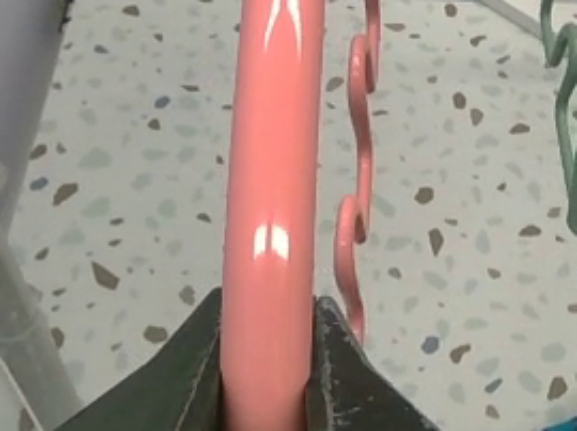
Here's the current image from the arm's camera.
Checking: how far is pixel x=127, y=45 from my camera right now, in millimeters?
Depth: 805mm.
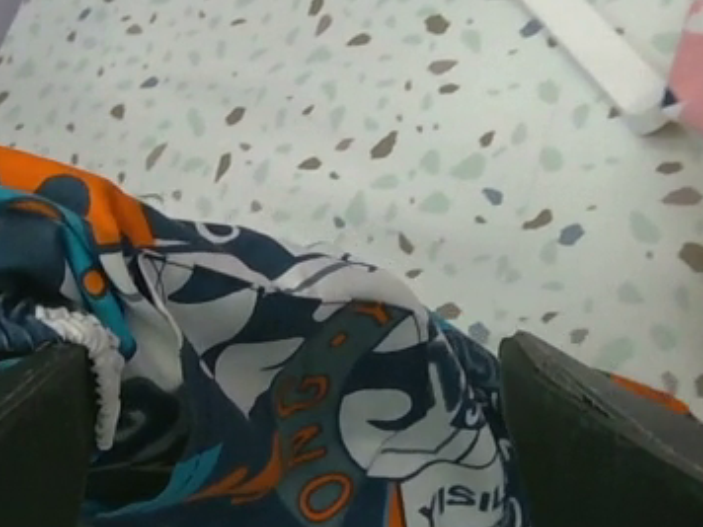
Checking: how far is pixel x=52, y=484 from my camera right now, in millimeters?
Depth: 109mm.
